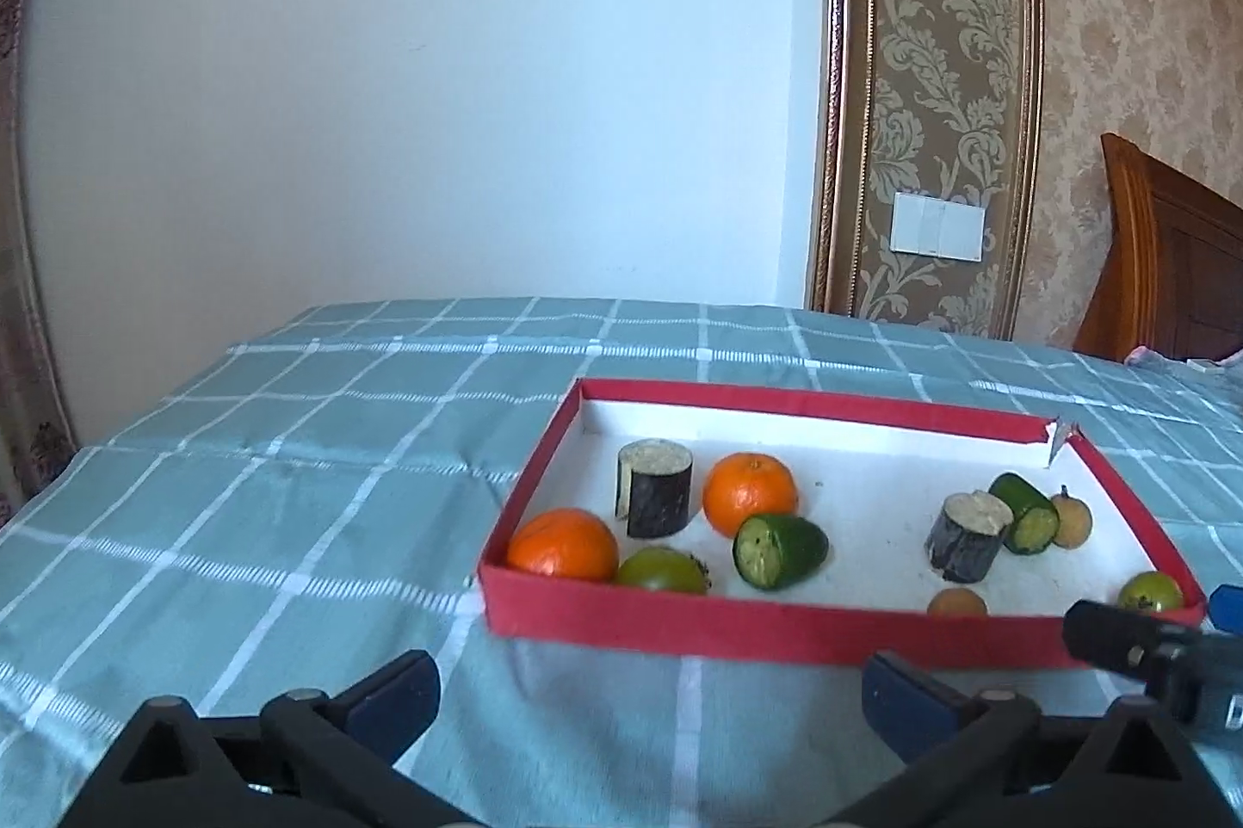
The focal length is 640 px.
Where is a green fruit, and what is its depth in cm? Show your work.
Pixel: (661, 571)
Endpoints: (620, 564), (707, 572)
Apparent size = sqrt((707 - 620)**2 + (572 - 564)**2) = 87 px
Physical size ~ 3.2 cm
Distance from the camera = focal length * physical size / apparent size = 640 * 3.2 / 87 = 23.5 cm
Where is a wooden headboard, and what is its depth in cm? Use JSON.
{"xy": [1183, 283], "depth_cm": 89.1}
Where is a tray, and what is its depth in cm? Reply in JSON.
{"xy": [876, 466], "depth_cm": 35.9}
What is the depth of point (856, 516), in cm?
31.3
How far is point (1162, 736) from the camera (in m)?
0.068
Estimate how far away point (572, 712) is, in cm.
20.8
